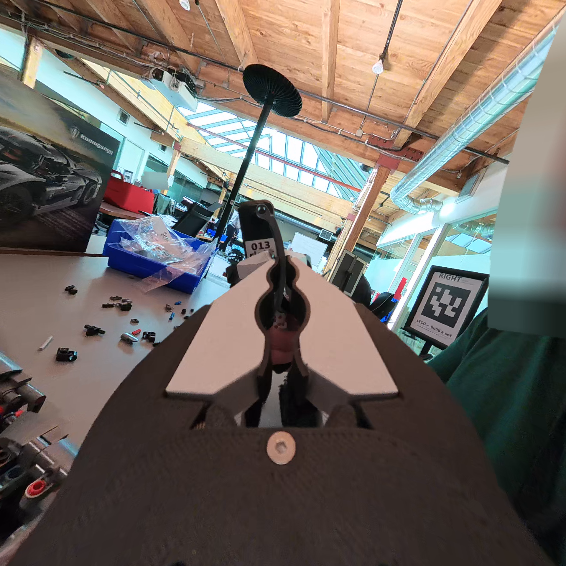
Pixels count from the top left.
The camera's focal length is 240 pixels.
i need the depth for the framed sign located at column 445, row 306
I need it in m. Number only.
0.929

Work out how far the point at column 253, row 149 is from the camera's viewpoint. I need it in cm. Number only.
154.3

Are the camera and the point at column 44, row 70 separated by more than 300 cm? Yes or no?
Yes.

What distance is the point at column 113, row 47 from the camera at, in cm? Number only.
424.7

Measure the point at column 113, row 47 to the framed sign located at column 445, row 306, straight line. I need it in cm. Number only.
655.1

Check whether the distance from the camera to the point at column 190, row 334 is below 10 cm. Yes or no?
Yes.

